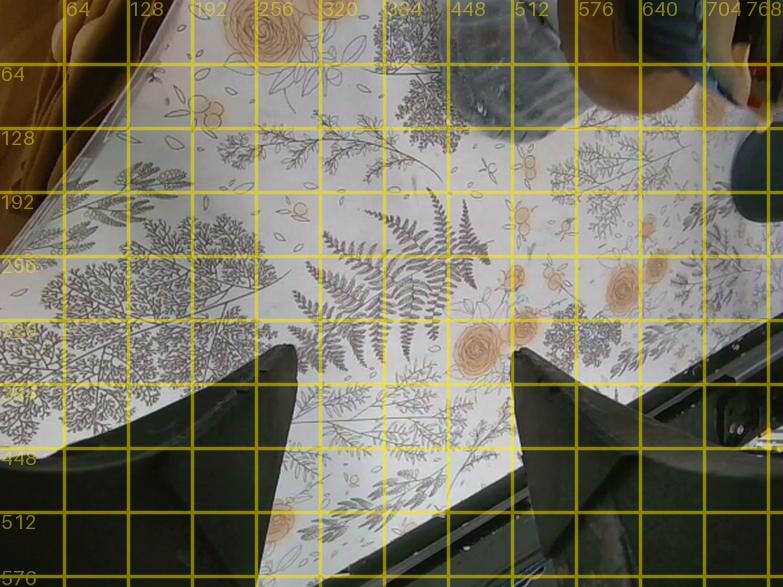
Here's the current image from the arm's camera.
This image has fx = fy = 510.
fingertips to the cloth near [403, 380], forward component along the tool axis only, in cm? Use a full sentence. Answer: Along where the gripper points, the separation between its tips and the cloth near [403, 380] is 9.2 cm.
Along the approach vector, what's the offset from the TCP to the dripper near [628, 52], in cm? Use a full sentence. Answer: Along where the gripper points, the separation between its tips and the dripper near [628, 52] is 14.4 cm.
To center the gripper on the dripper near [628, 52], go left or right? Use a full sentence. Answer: Aligning the TCP with the dripper near [628, 52] requires a shift to the right.
